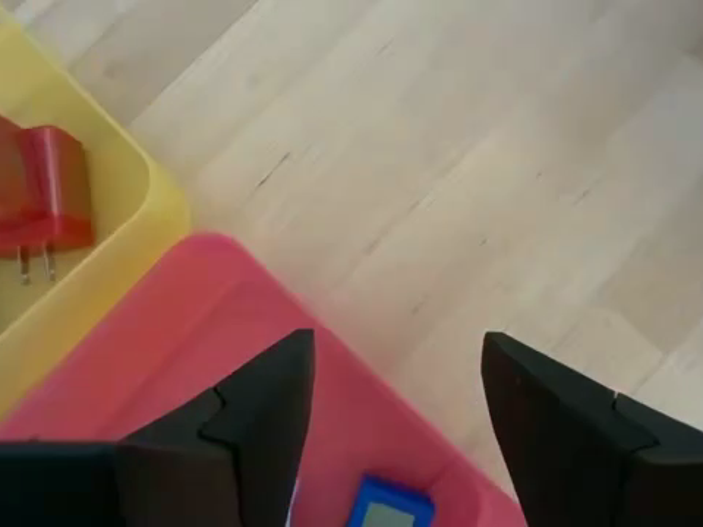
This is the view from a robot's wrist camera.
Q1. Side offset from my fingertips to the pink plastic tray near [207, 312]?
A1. From here, 8.3 cm to the left.

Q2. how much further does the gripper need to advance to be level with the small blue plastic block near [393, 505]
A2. Still 6.7 cm.

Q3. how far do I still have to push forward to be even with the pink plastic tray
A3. Close to 11.7 cm.

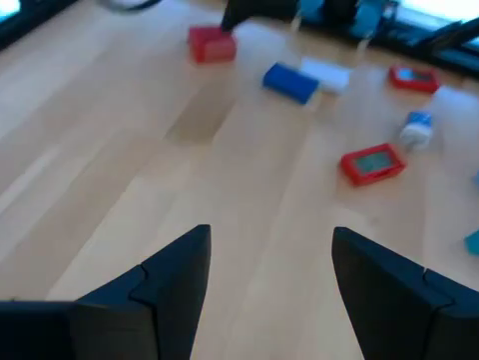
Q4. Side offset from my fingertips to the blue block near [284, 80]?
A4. From here, 4.4 cm to the right.

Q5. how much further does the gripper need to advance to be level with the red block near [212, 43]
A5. Still 34.9 cm.

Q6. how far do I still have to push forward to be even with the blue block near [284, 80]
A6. Close to 32.6 cm.

